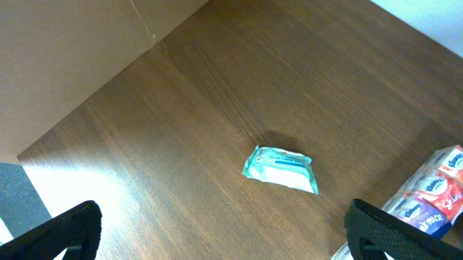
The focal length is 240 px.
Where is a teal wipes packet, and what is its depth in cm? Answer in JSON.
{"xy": [278, 166], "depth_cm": 38.8}
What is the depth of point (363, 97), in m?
0.459
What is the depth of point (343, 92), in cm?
46.6
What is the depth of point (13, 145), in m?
0.471
